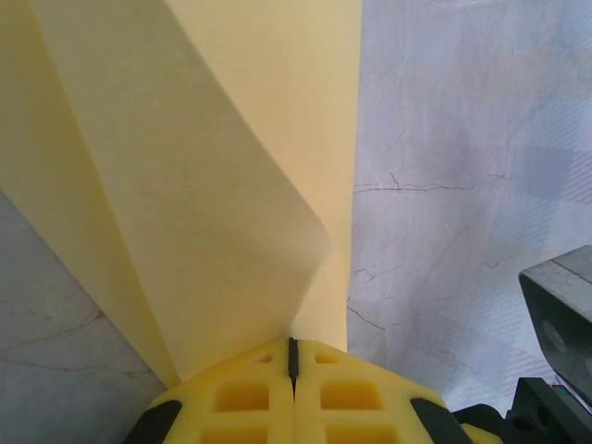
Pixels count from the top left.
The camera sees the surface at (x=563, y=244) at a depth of 13.1 inches.
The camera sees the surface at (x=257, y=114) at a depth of 2.8 inches.
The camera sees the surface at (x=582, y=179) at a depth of 12.6 inches.
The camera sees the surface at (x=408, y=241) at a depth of 5.0 inches.
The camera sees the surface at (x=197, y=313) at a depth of 2.9 inches.
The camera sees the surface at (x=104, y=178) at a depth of 2.2 inches.
